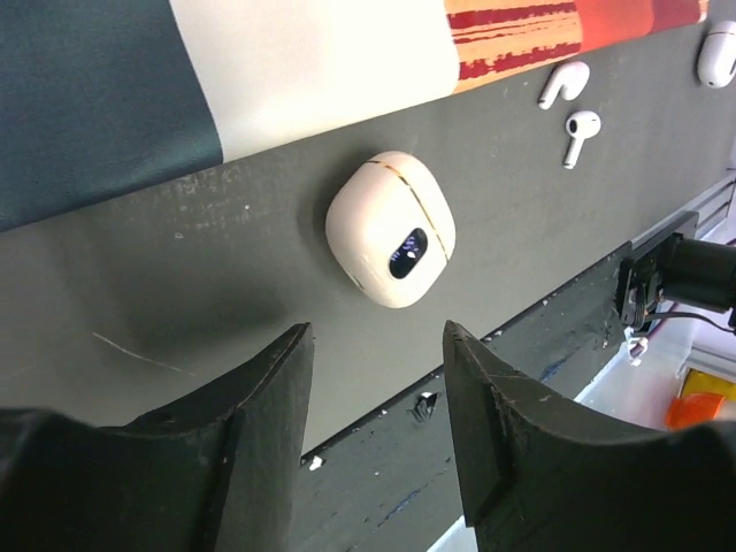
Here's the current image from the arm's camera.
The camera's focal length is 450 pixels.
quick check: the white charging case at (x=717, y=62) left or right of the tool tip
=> The answer is right.
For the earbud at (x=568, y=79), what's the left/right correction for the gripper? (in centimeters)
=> Approximately 9.5 centimeters right.
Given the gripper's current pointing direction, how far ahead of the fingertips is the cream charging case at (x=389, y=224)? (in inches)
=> The cream charging case at (x=389, y=224): 0.9 inches.
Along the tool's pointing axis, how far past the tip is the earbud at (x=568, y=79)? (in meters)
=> Approx. 0.139 meters.
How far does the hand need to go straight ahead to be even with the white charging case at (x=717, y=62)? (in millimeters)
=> 291 millimeters in the pointing direction.
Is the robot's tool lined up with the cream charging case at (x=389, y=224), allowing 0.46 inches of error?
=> Nope.
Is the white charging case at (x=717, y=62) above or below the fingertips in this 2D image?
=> In the 2D image, the white charging case at (x=717, y=62) is above the fingertips.
